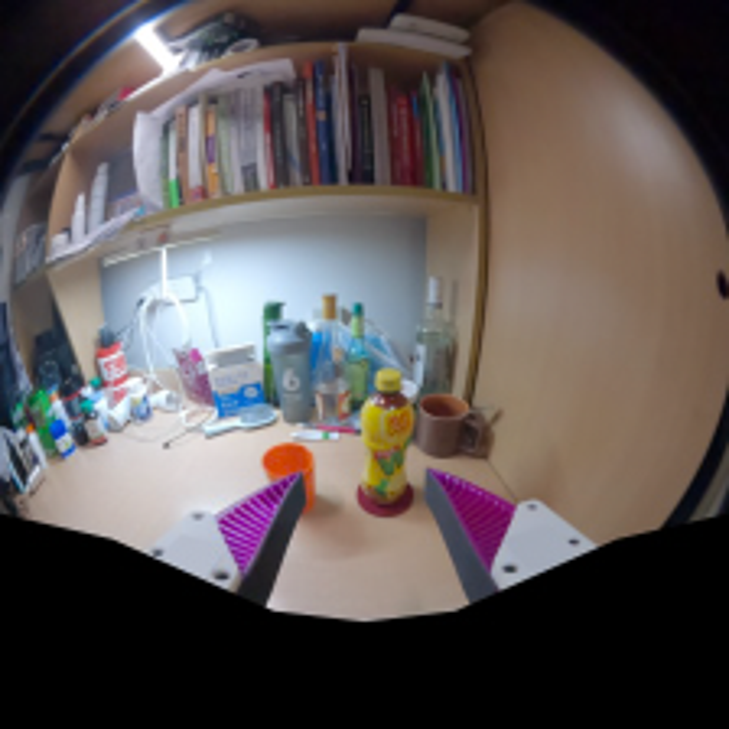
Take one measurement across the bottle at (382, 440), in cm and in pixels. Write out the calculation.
Real size ≈ 5.8 cm
Endpoints: (362, 440), (408, 440)
Size in the image = 408 - 362 = 46 px
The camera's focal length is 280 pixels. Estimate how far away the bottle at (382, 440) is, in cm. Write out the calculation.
Depth = focal length × real size / size in the image = 280 × 5.8 / 46 = 35.3 cm
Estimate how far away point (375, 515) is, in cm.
39.3
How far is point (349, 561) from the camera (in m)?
0.313
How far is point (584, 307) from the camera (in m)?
0.257
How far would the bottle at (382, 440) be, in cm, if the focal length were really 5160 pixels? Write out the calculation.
Depth = focal length × real size / size in the image = 5160 × 5.8 / 46 = 650.6 cm
